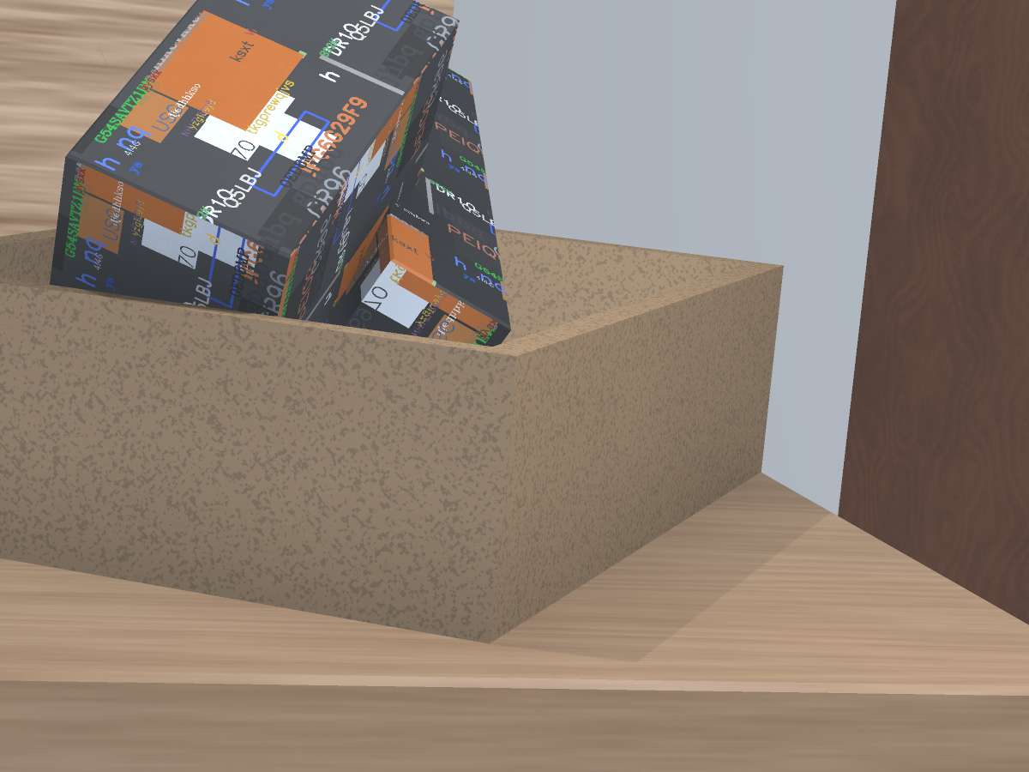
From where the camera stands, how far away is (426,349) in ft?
2.293

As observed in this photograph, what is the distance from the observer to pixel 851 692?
0.696m

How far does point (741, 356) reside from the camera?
3.050 ft

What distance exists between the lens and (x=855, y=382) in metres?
1.456

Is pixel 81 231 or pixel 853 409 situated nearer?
pixel 81 231

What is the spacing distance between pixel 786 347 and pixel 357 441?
4.179 metres

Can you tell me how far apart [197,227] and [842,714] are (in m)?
0.210

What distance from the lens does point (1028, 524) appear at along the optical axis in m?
1.259

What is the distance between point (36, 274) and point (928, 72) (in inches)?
25.99

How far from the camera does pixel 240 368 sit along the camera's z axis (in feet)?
2.349

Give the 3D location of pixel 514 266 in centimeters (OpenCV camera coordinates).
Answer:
(0.0, -4.4, 99.5)

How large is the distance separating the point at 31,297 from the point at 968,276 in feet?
2.276

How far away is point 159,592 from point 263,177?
0.373 ft

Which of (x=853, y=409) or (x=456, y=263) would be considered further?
(x=853, y=409)

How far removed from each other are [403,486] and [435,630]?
1.51 inches

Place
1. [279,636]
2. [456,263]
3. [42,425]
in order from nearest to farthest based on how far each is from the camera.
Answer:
[279,636]
[42,425]
[456,263]

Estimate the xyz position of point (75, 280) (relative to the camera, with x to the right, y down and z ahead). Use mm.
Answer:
(-121, -29, 751)

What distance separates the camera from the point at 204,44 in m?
0.759

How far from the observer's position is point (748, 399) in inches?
37.35

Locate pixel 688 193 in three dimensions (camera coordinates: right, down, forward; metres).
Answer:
(0.316, -0.350, 4.973)

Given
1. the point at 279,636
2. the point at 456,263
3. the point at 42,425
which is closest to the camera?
the point at 279,636

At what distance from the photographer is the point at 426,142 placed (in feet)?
2.702
